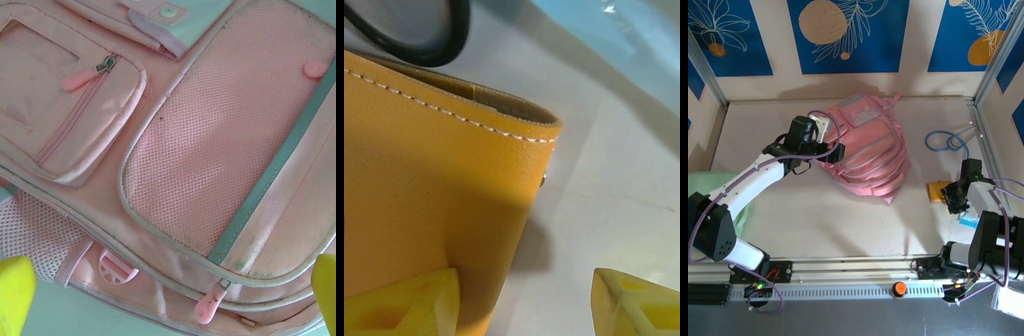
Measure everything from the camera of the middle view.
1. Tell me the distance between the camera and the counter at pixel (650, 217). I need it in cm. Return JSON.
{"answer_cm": 8.8}
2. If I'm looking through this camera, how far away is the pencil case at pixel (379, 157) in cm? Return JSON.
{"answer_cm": 8.0}
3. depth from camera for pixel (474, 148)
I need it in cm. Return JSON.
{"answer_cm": 7.3}
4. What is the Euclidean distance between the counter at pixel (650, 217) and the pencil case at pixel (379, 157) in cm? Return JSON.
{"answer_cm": 7.1}
